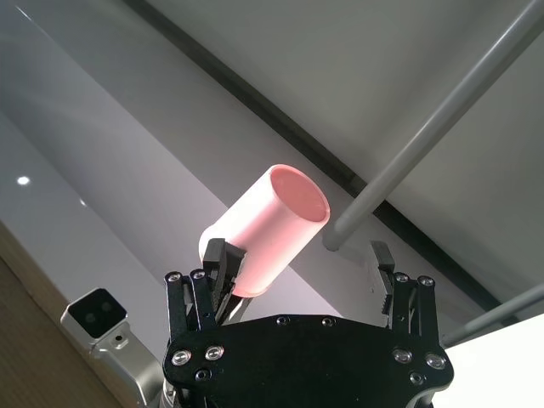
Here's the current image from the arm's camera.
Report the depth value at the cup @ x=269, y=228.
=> 21.7 cm
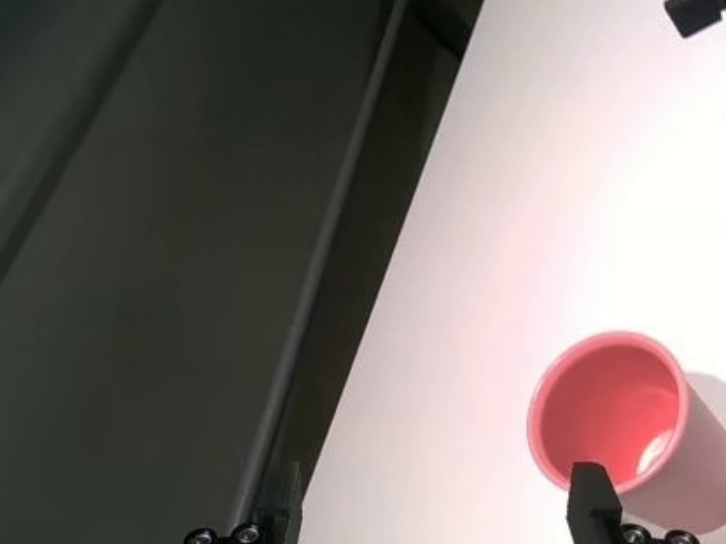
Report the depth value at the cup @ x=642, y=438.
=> 30.5 cm
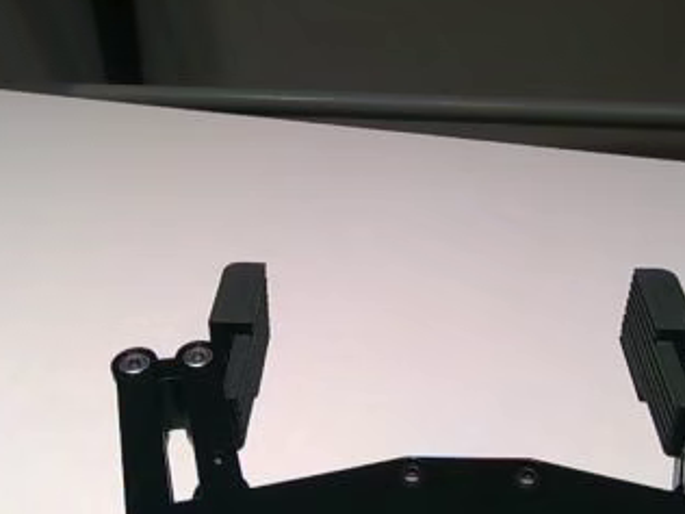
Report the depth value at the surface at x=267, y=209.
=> 41.1 cm
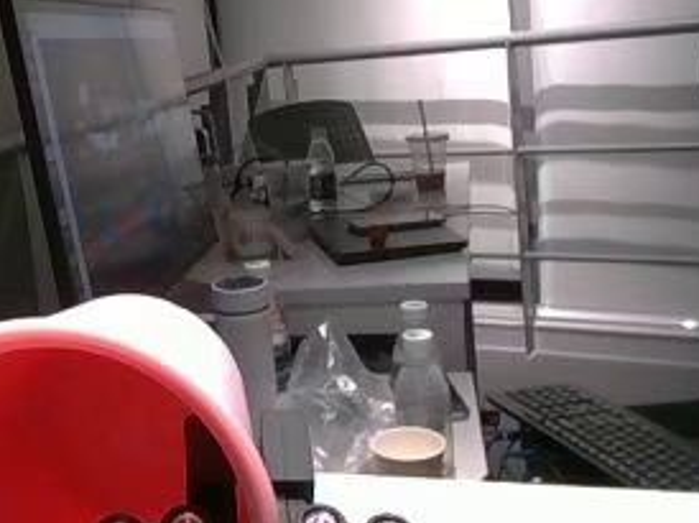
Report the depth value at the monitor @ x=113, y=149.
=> 115.0 cm
